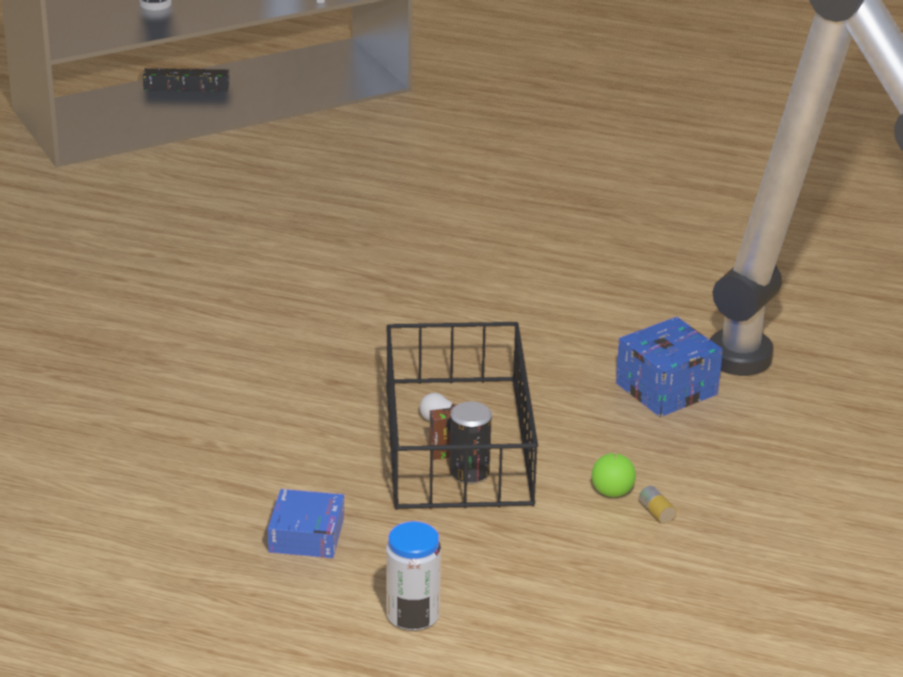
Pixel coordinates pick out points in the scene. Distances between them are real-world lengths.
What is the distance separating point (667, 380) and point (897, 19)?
1.770 meters

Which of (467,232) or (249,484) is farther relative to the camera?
(467,232)

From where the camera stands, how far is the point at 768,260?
3688 mm

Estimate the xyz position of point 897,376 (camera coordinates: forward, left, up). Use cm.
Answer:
(380.8, -78.3, -6.7)

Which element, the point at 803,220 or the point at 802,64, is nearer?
the point at 802,64

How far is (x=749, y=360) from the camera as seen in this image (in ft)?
12.407

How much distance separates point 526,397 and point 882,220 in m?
1.095

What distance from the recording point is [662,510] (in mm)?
3425

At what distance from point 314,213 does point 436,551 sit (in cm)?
125.1

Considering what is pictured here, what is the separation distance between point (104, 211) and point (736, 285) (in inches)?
50.87

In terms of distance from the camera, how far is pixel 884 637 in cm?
322.2

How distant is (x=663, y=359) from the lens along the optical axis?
12.029ft

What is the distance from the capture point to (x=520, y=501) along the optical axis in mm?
3470

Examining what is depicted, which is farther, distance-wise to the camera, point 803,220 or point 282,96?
point 282,96

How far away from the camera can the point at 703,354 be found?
144.90 inches

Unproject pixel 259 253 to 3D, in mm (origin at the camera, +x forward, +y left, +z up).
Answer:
(4125, 365, 162)

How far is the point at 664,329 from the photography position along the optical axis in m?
3.746
